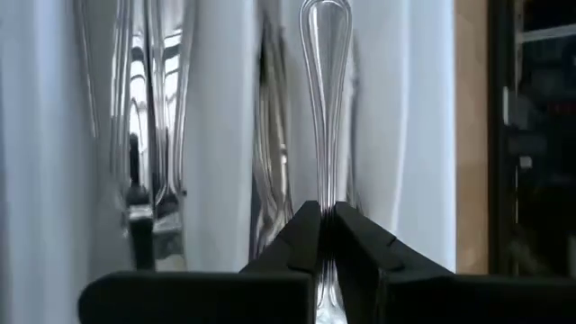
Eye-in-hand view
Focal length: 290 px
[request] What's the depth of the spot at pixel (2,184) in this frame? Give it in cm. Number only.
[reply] 9.6
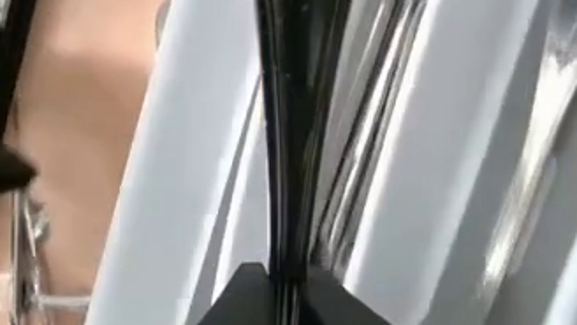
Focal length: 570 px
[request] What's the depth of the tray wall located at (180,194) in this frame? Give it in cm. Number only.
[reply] 26.4
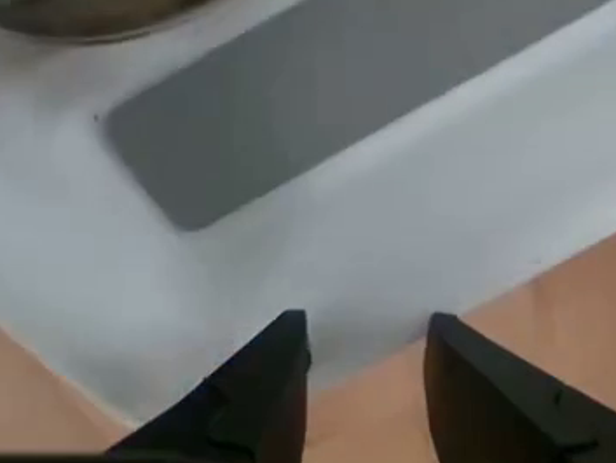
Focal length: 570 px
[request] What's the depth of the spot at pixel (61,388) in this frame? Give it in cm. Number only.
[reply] 16.2
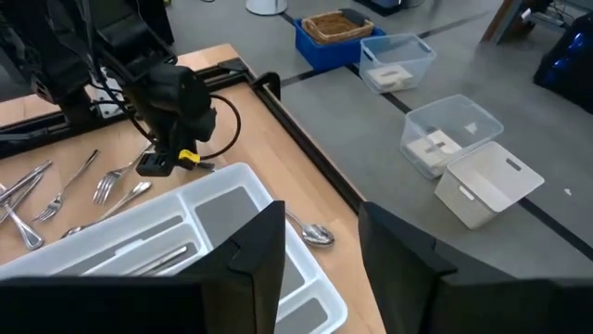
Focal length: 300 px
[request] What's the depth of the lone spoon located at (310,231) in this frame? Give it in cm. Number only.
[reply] 50.1
